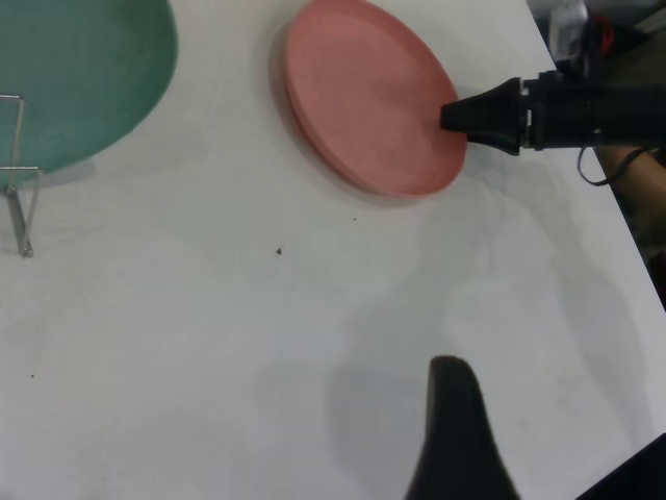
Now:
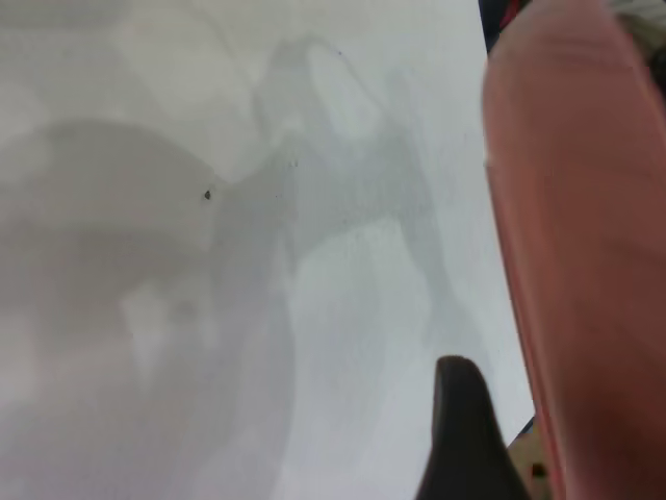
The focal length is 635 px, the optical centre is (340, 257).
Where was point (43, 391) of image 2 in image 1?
[178, 385]
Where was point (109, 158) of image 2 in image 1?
[208, 242]
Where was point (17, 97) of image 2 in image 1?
[146, 216]
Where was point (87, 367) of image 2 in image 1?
[206, 371]
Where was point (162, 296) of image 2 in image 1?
[254, 324]
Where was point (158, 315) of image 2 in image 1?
[252, 337]
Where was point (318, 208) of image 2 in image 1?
[382, 251]
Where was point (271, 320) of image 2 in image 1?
[346, 337]
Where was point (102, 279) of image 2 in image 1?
[210, 316]
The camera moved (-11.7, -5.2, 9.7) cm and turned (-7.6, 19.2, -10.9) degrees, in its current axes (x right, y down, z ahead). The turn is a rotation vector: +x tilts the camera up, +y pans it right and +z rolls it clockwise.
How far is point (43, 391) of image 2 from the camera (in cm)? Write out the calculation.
Same point in image 1: (178, 385)
Lens distortion: small
With the camera's turn undone = (178, 385) rotated by (7.6, -19.2, 10.9) degrees = (-92, 253)
Shift in y = 253 - 391 = -138 px
Pixels from centre = 253 - 257 = -4 px
Depth = (focal length * move down - pixels from centre * move ahead) / shift = (635 * (-5.2) - (-4) * 9.7) / (-138) = (-3302 - (-38.8)) / (-138) = -3263.2 / (-138) = 23.6 cm
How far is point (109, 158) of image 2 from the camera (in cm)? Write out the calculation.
Same point in image 1: (208, 242)
Lens distortion: small
With the camera's turn undone = (208, 242) rotated by (7.6, -19.2, 10.9) degrees = (-29, 97)
Shift in x = -29 - 109 = -138 px
Pixels from centre = -29 - 340 = -369 px
Depth = (focal length * move right - pixels from centre * move ahead) / shift = (635 * (-11.7) - (-369) * 9.7) / (-138) = (-7429.5 - (-3579.3)) / (-138) = -3850.2 / (-138) = 27.9 cm
